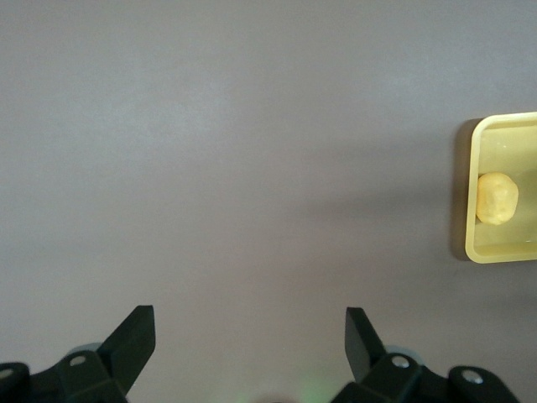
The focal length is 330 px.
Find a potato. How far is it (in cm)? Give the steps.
Position in the image: (497, 197)
Opposite edges: (495, 224), (499, 173)
Apparent size = sqrt((499 - 495)**2 + (224 - 173)**2) = 51 px
Real size ~ 8.8 cm
Distance from the camera = focal length * real size / apparent size = 330 * 8.8 / 51 = 56.9 cm
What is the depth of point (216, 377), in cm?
65.0
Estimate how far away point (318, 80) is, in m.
0.536
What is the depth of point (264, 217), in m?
0.583
